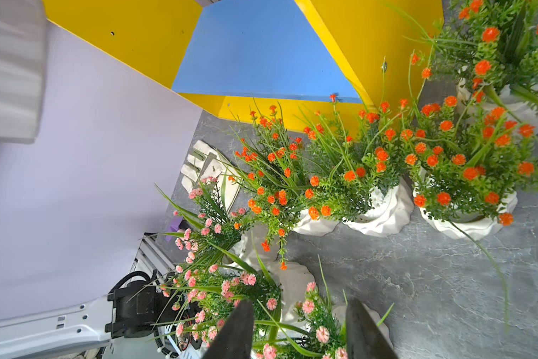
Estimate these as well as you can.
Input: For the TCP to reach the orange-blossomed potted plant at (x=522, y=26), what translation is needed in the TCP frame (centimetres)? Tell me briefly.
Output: It needs 15.9 centimeters right, 10.3 centimeters up and 13.5 centimeters forward.
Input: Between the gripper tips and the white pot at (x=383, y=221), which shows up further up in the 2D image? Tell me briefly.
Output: The white pot at (x=383, y=221) is further up in the 2D image.
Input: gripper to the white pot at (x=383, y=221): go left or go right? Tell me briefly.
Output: Looks like right.
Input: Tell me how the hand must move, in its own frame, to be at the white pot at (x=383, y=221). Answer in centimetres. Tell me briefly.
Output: Shift 9.5 centimeters right, 7.0 centimeters down and 15.6 centimeters forward.
